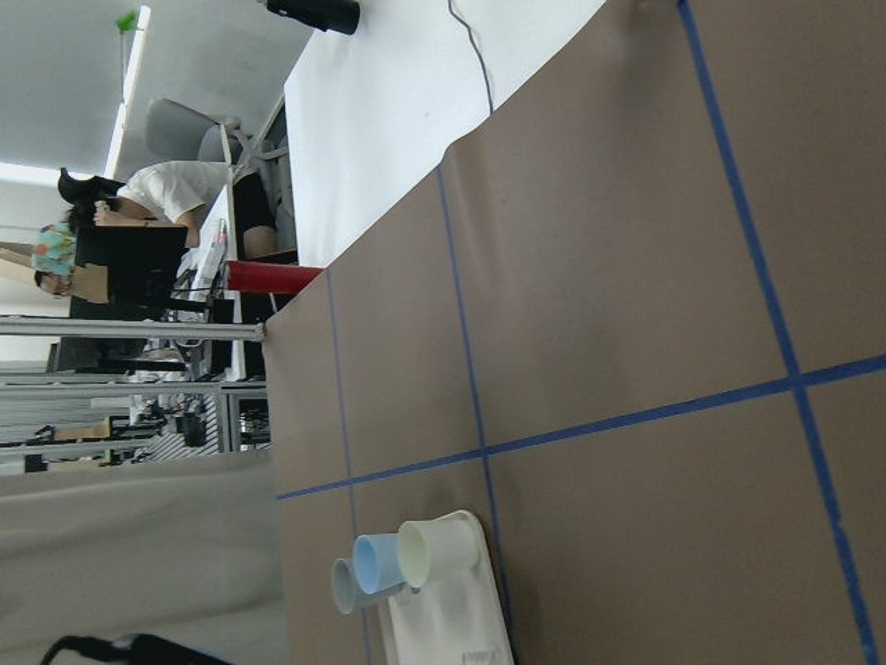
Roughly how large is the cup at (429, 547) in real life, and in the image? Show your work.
Physical size ~ 10.0 cm
Endpoints: (398, 560), (473, 530)
Size in pixels = sqrt((473 - 398)**2 + (560 - 530)**2) = 81 px
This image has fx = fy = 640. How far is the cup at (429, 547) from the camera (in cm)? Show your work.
Distance from the camera = focal length * physical size / size in pixels = 640 * 10.0 / 81 = 79.0 cm
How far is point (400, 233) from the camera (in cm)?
97.7
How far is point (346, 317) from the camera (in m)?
1.136
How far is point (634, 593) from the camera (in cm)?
59.4
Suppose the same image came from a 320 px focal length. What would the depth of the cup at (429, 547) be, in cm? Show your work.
Distance from the camera = focal length * physical size / size in pixels = 320 * 10.0 / 81 = 39.5 cm
